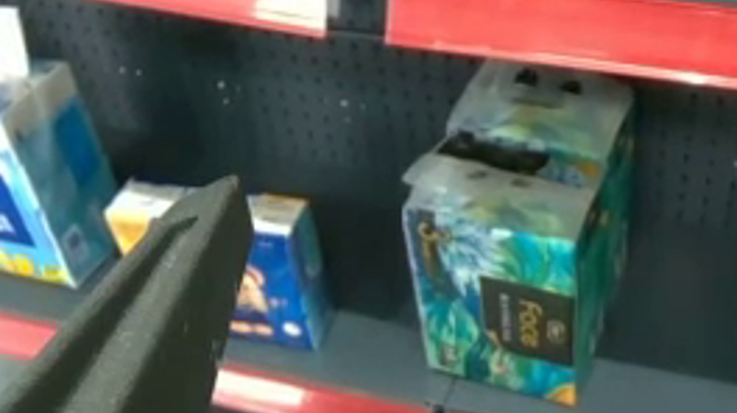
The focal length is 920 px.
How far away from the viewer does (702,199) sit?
0.830m

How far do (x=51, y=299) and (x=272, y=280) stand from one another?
242mm

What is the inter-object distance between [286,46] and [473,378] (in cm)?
36.4

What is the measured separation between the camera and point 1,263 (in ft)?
2.942

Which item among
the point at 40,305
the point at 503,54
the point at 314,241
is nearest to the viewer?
the point at 503,54

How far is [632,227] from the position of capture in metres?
0.853

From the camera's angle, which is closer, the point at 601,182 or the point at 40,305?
the point at 601,182

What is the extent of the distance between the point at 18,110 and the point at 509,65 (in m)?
0.392

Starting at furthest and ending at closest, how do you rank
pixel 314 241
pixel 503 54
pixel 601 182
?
pixel 314 241 → pixel 601 182 → pixel 503 54

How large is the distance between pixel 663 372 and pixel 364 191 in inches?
14.21

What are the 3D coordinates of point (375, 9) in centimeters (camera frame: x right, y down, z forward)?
(0.7, -10.4, 50.4)

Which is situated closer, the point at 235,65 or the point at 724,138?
the point at 724,138

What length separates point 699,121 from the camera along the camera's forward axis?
2.581 ft

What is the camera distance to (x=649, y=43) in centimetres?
44.8

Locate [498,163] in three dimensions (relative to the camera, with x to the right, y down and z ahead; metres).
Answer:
(0.096, -0.031, 0.663)

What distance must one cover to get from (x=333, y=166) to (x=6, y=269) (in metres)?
0.310

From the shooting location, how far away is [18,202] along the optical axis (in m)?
0.831

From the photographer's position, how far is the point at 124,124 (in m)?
1.041

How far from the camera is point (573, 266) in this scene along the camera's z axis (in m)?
0.620

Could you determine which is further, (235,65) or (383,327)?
(235,65)

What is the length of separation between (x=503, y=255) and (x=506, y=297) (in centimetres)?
4.2

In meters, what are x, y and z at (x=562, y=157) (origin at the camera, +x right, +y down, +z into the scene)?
(0.143, -0.036, 0.661)

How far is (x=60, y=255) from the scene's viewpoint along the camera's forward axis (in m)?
0.857
